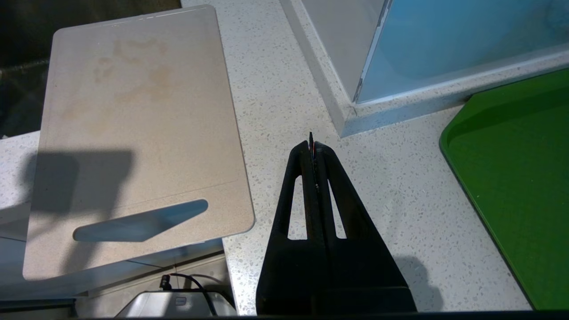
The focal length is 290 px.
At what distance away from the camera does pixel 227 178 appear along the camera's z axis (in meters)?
0.34

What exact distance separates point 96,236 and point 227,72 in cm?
26.4

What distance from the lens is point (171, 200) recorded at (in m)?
0.32

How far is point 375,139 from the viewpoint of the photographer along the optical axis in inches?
14.26

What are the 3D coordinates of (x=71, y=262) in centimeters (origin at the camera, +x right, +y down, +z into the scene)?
(-22.5, 10.8, 29.2)

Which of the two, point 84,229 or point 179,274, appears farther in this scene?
point 179,274

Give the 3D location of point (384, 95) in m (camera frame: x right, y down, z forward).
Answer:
(0.117, -0.076, 0.338)

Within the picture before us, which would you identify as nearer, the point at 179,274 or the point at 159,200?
the point at 159,200

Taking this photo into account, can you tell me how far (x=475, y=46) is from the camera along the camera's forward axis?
0.31 m

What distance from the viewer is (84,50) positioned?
41.8cm

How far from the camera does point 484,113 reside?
1.182 ft

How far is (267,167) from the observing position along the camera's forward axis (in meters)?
0.34

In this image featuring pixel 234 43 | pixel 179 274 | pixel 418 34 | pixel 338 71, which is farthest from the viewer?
pixel 179 274

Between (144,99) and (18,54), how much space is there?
560 millimetres

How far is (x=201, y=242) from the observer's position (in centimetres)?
30.8

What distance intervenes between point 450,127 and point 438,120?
22mm

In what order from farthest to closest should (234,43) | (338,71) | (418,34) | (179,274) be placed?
(179,274) > (234,43) > (338,71) > (418,34)

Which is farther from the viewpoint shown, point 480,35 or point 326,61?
point 326,61

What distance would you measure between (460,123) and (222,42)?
0.35 m

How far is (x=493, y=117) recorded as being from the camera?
1.202ft

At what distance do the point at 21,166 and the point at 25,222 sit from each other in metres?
0.07

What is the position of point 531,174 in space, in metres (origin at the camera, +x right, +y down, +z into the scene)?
(0.296, 0.018, 0.339)

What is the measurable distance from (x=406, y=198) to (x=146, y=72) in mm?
385
